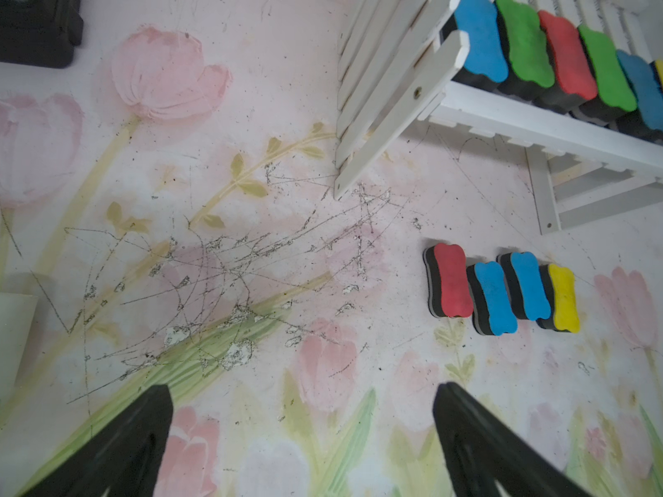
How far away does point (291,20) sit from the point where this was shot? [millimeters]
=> Around 336 mm.
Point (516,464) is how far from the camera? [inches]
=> Approximately 2.7 in.
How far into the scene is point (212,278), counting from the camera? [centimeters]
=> Around 23.7 cm.
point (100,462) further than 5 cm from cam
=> yes
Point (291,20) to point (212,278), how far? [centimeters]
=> approx 31.0 cm
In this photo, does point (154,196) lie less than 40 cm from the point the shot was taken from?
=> yes
